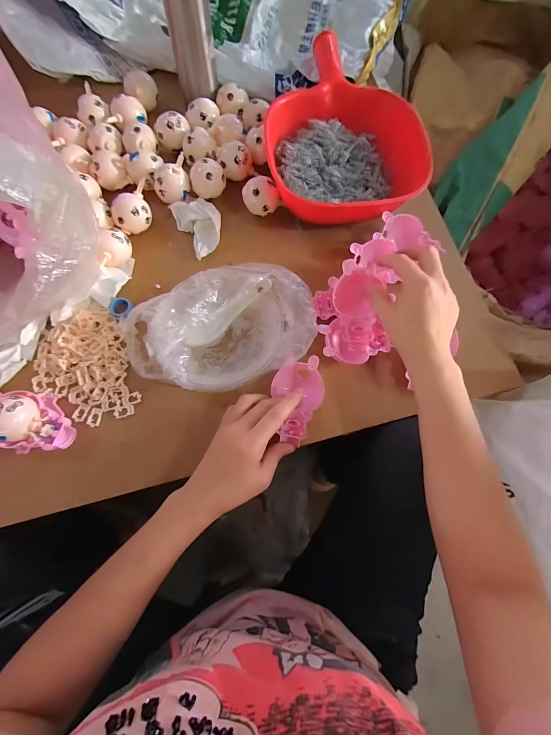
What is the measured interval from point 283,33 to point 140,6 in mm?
235

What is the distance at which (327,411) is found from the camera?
0.383 meters

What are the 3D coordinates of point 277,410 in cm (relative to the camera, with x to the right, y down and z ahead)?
(0.2, 4.3, 31.6)

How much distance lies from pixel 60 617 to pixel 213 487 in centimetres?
16.4

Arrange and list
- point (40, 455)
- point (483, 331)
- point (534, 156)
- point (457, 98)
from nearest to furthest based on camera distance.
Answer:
point (40, 455), point (483, 331), point (534, 156), point (457, 98)

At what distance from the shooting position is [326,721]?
0.167 m

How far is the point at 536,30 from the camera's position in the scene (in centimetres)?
59.0

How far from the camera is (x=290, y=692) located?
0.605ft

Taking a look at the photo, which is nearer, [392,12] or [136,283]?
[136,283]

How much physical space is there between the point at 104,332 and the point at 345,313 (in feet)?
0.987

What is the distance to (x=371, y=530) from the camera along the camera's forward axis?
39.7 cm

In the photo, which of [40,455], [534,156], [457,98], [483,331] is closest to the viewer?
[40,455]

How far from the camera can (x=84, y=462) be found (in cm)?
36.9

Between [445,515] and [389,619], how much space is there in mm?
181

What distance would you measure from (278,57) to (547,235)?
1.931 feet

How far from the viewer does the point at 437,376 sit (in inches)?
11.83

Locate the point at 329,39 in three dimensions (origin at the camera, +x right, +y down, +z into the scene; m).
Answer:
(0.077, -0.467, 0.447)

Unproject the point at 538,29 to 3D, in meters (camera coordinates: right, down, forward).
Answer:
(0.493, -0.635, 0.588)

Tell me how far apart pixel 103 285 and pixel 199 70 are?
34.8 centimetres

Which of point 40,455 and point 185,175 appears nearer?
point 40,455

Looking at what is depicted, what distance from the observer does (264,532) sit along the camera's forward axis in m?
0.658

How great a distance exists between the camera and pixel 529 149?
46.8 cm

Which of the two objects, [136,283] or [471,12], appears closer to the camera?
[136,283]
